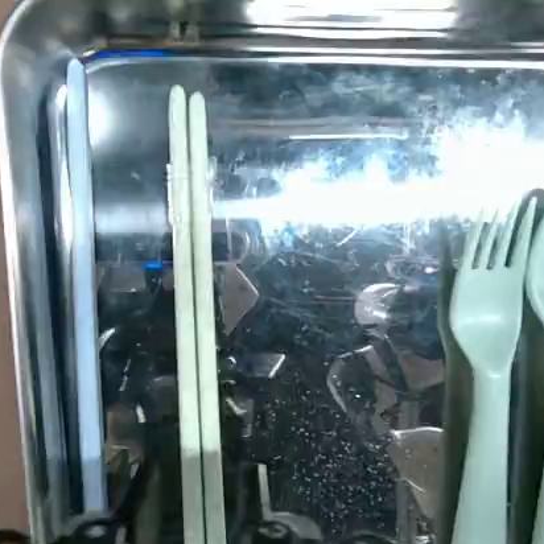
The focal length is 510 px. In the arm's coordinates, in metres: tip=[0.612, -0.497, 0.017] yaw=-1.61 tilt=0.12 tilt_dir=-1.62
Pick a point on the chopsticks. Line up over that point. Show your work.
Chopsticks: pixel (196, 343)
Where the gripper would land: (199, 477)
Offset right in the image ≈ 0.000 m
Offset up in the image ≈ 0.043 m
Image right, in the arm's axes = (cos(yaw), sin(yaw)) = (cos(-1.61), sin(-1.61)) = (-0.039, -0.999)
Image up, in the arm's axes = (-sin(yaw), cos(yaw)) = (0.999, -0.039)
Move = offset right × image right + offset up × image up = 0.000 × (-0.039, -0.999) + 0.043 × (0.999, -0.039) = (0.043, -0.002) m
New position = tip + move = (0.612, -0.497) + (0.043, -0.002) = (0.655, -0.499) m
Distance to move = √(0.043² + (-0.002)²) = 0.043 m
Lined up already (within 0.02 m)? 0.043 ≥ 0.02, so no
